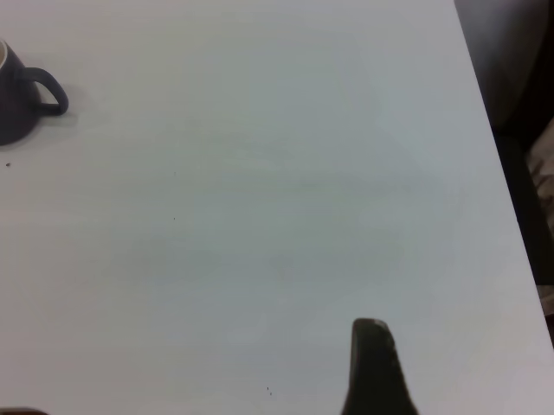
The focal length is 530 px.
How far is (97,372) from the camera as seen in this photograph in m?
0.446

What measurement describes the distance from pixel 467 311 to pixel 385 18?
385 millimetres

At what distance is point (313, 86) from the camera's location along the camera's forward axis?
610mm

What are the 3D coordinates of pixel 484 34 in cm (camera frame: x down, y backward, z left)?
(-35.1, -104.6, -41.7)

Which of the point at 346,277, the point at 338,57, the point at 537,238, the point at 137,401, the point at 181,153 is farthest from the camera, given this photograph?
the point at 537,238

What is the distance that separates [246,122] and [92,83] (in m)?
0.182

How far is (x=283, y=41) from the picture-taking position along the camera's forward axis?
64.4cm

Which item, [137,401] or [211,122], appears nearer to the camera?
[137,401]

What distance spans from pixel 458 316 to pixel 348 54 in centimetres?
33.4

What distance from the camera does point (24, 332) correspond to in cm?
46.0

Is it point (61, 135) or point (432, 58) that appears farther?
point (432, 58)

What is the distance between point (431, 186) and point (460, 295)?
119 millimetres

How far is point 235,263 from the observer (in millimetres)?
498

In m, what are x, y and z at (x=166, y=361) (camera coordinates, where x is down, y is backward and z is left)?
(0.128, -0.451, 0.090)

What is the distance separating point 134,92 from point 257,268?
256 millimetres

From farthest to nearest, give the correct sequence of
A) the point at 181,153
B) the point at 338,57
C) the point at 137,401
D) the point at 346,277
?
the point at 338,57 → the point at 181,153 → the point at 346,277 → the point at 137,401

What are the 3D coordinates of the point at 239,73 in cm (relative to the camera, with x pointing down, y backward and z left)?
(-16.1, -61.6, 3.8)

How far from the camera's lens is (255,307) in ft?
1.566

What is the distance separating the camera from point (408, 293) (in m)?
0.489

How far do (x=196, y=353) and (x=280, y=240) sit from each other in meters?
0.131

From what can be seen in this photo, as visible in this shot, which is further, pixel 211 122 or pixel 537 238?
pixel 537 238

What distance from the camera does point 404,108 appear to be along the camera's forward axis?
59.7 cm

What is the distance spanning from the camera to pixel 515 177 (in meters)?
0.879
